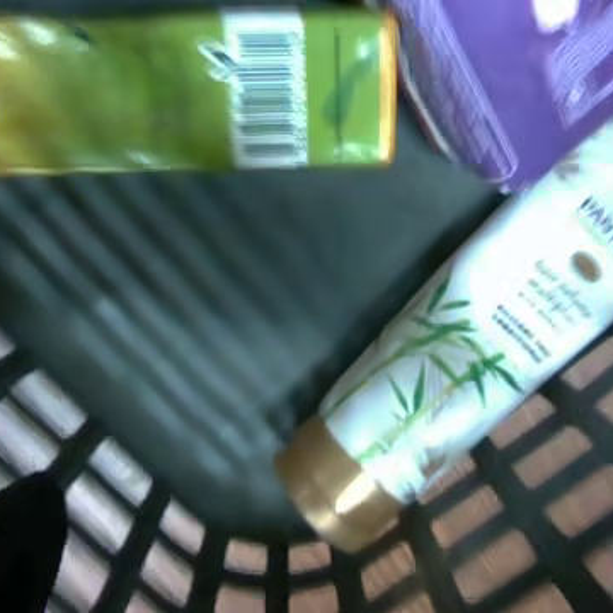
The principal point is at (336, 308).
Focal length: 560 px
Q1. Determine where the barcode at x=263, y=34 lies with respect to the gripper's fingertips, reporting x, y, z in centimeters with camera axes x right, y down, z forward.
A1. (-1.9, -10.7, 5.2)

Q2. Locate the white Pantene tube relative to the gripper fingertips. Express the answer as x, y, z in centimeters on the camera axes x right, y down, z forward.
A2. (9.4, -5.8, 11.3)

